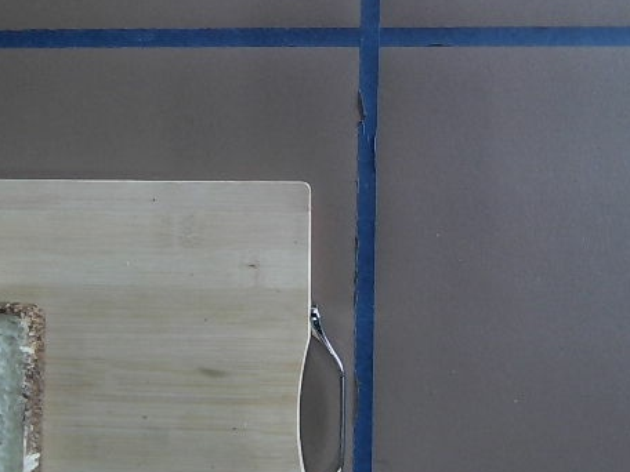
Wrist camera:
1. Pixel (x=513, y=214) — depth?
I'd estimate 34.7 centimeters.
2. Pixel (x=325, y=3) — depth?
I'd estimate 34.9 centimeters.
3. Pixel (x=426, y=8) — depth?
I'd estimate 34.9 centimeters.
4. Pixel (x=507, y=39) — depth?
I'd estimate 34.9 centimeters.
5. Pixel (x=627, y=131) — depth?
I'd estimate 34.8 centimeters.
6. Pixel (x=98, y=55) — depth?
I'd estimate 34.7 centimeters.
